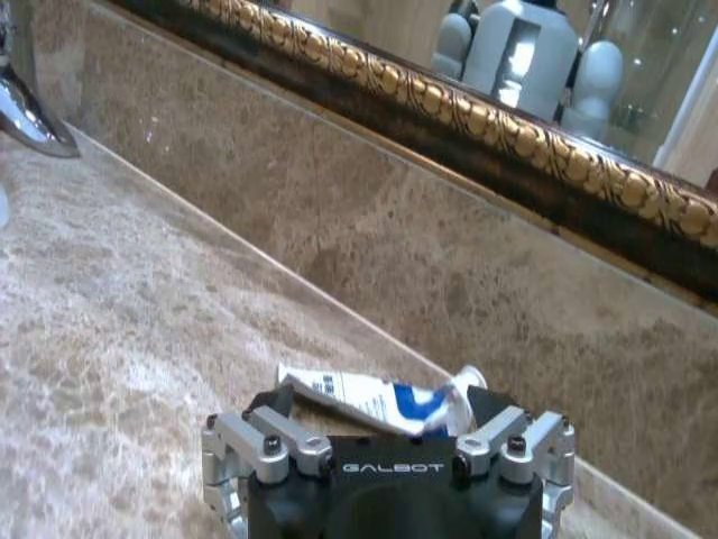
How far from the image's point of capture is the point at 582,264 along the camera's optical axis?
11.39 inches

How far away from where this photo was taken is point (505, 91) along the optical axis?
103.3 cm

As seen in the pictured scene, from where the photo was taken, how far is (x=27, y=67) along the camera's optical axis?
1.312 ft

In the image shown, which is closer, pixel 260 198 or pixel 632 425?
pixel 632 425

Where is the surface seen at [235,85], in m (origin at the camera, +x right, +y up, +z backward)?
(-0.135, 0.150, -0.384)

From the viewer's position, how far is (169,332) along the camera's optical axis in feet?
0.807

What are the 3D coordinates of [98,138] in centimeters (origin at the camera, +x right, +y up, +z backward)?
(-34.0, 13.2, -46.7)

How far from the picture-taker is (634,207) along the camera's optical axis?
26.4 cm

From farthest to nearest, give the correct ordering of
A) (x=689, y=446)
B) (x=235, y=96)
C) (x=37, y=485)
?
1. (x=235, y=96)
2. (x=689, y=446)
3. (x=37, y=485)

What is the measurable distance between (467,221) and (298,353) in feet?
0.538

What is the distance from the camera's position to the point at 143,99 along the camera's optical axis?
432 millimetres

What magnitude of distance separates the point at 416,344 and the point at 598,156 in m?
0.185

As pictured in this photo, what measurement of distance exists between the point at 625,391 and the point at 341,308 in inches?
9.74

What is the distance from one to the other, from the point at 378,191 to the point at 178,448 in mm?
228

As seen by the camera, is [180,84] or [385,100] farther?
[180,84]

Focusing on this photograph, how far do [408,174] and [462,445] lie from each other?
0.232 m

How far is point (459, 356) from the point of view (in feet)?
1.097

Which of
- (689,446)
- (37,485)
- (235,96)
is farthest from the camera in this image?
(235,96)

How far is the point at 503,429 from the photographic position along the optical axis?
13.6 centimetres

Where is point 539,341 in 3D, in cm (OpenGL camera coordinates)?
(14.8, -4.2, -30.8)

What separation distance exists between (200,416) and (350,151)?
0.220 metres

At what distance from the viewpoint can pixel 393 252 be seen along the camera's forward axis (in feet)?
1.128

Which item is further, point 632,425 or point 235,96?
point 235,96
